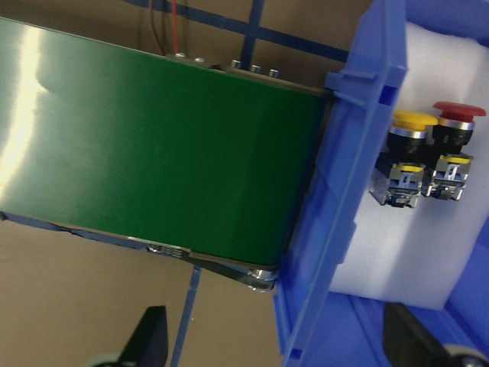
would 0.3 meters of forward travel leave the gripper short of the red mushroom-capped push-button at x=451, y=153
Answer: no
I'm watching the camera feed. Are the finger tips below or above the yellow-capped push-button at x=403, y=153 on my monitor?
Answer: below
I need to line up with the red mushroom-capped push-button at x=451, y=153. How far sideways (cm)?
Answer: right by 16.0
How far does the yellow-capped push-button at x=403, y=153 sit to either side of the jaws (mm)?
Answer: right by 121
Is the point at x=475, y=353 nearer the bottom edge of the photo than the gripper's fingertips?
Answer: yes
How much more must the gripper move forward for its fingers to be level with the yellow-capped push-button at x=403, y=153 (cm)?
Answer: 14.5
